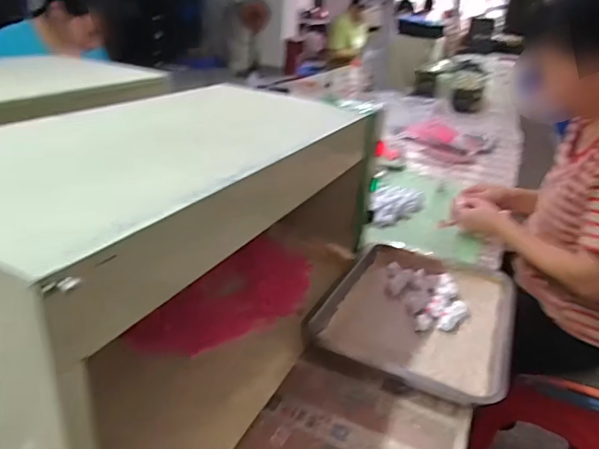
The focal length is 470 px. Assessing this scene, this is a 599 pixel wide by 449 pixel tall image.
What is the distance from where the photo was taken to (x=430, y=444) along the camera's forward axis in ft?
1.69

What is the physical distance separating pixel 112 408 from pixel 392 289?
1.515 feet

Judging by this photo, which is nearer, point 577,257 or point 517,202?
point 577,257

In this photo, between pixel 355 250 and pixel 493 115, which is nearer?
pixel 355 250

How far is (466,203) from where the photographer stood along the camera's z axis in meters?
1.00

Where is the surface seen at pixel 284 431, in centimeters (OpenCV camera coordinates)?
(-1.7, 23.2, 52.2)

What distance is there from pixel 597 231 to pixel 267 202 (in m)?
0.56

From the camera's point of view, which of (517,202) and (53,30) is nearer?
(517,202)

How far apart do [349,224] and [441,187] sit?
0.51m

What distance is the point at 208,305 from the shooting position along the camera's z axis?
26.69 inches

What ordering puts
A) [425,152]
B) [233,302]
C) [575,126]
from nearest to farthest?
[233,302]
[575,126]
[425,152]

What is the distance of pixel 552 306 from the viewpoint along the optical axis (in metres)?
0.89

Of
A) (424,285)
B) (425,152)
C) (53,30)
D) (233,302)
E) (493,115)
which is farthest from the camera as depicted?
(493,115)

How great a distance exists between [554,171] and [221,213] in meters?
0.71

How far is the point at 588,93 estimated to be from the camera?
81.0 cm

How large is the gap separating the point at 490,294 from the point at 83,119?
25.59 inches

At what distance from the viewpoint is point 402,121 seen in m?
1.83

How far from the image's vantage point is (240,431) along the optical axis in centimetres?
51.2

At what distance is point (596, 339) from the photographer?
86.9 centimetres

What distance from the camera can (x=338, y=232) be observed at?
2.650 feet

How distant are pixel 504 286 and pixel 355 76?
4.693 ft

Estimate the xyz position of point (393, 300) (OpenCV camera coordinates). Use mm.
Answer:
(155, 124, 760)

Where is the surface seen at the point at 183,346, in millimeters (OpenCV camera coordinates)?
(-153, 161, 616)
